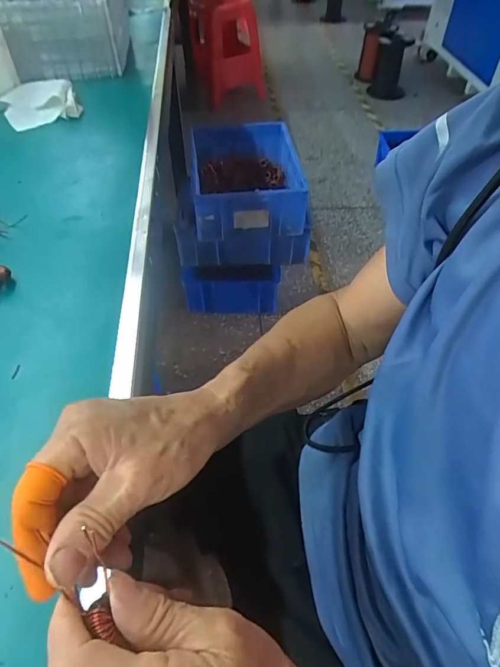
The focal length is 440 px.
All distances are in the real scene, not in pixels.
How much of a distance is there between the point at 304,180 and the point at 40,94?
0.626 meters

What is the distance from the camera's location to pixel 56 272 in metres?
0.473

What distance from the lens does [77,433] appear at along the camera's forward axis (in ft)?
0.720

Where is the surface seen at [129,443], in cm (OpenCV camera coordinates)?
(-6.2, 5.6, 22.6)

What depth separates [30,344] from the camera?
0.404 meters

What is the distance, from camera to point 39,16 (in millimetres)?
714

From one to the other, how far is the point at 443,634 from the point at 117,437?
0.841 ft

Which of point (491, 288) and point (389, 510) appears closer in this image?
point (491, 288)

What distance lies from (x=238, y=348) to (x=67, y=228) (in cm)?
84.9

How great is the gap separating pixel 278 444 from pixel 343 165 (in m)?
1.882

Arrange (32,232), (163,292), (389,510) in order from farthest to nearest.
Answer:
(163,292)
(32,232)
(389,510)

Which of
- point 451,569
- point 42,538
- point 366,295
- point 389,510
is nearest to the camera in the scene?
point 42,538

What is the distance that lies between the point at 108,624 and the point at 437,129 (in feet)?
1.114

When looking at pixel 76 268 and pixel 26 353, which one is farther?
pixel 76 268

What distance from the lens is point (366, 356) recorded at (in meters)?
0.435

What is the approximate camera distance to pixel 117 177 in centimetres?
59.4

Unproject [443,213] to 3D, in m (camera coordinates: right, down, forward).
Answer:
(0.117, -0.072, 0.266)

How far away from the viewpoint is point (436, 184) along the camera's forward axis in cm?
25.6

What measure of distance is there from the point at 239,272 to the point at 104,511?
1.163 meters

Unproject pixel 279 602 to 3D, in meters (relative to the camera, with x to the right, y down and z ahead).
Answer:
(0.027, 0.252, 0.411)

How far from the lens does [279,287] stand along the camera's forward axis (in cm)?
137.6

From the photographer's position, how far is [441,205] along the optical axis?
10.31 inches

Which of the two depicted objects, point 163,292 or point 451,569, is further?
point 163,292
